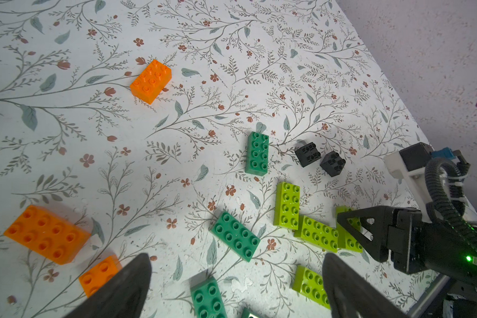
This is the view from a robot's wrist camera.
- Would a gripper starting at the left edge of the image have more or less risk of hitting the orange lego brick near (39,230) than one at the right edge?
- more
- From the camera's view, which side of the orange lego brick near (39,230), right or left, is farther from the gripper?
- left
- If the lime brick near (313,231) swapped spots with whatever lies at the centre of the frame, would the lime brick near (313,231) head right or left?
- left
